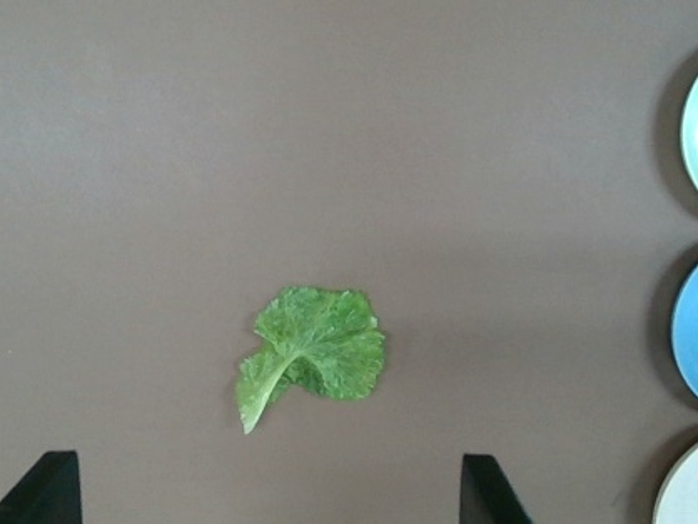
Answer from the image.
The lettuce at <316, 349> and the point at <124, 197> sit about 240 millimeters from each other.
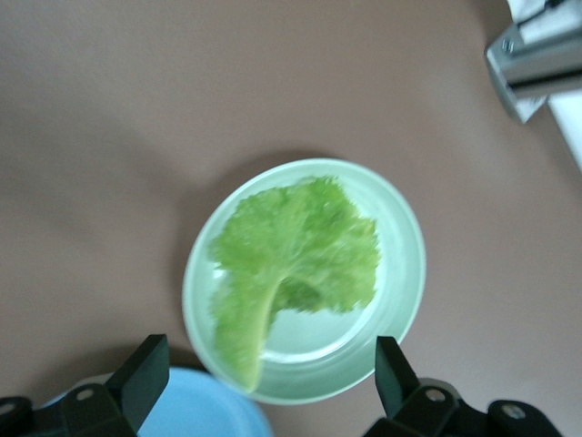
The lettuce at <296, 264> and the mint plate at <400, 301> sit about 109 millimeters from each other.
